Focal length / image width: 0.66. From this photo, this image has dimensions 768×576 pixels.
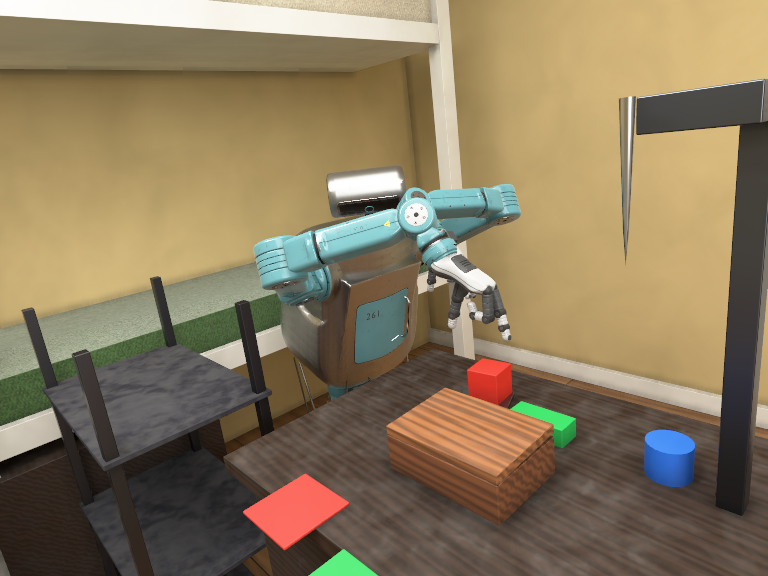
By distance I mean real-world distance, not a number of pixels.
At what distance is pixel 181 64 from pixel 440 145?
3.722 ft

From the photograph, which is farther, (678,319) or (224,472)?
(678,319)

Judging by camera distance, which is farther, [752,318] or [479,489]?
[479,489]

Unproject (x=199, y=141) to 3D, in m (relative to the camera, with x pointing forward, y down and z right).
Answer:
(2.210, -0.633, -0.797)

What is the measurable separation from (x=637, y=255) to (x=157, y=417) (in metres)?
2.071

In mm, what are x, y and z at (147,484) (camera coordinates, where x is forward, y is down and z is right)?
(1447, 556, -669)

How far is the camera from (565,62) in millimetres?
2305

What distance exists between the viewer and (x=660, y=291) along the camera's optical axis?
7.443ft

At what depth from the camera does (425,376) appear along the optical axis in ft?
3.584

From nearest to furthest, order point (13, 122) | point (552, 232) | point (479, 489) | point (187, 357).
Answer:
point (479, 489)
point (187, 357)
point (13, 122)
point (552, 232)

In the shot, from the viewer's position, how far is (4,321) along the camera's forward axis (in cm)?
181.4

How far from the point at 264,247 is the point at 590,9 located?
197.9 cm

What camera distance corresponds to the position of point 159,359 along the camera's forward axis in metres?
1.403

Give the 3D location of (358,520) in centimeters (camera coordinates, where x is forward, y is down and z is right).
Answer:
(69.2, 31.4, -3.4)

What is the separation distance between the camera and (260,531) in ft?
3.971

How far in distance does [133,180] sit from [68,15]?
2.692ft

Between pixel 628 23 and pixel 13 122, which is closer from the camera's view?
pixel 13 122

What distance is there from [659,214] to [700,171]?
22.8 centimetres

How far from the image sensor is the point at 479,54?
2607 mm

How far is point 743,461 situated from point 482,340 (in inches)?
98.32

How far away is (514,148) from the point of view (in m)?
2.604

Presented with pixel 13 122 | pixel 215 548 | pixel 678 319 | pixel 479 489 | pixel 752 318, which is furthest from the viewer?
pixel 678 319

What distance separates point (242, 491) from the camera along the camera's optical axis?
1.366m
